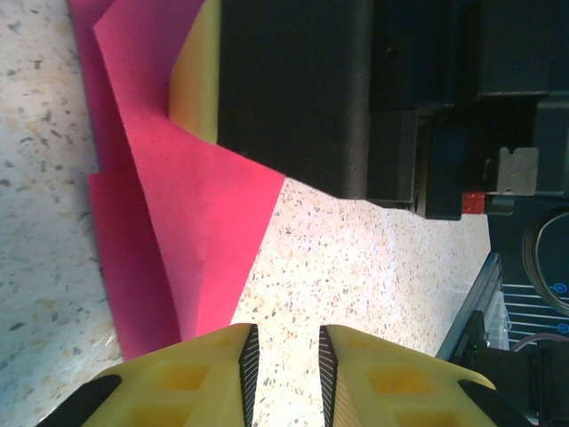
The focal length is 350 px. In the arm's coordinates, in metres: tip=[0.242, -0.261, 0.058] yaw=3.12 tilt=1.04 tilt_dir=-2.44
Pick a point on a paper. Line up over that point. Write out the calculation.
Paper: at (210, 197)
Spot straight below the gripper: (181, 320)
Offset right in the image: about 0.010 m
Offset up in the image: about 0.045 m
Image right, in the arm's axes = (cos(yaw), sin(yaw)) = (cos(3.12), sin(3.12)) = (-1.000, 0.022)
Image up, in the arm's axes = (-sin(yaw), cos(yaw)) = (-0.022, -1.000)
Move = offset right * image right + offset up * image up = 0.010 * (-1.000, 0.022) + 0.045 * (-0.022, -1.000) = (-0.011, -0.045) m
New position = tip + move = (0.242, -0.261) + (-0.011, -0.045) = (0.231, -0.306) m
Length of the move = sqrt((-0.011)^2 + (-0.045)^2) = 0.046 m
Lined up to begin with (within 0.02 m)? 0.046 >= 0.02, so no
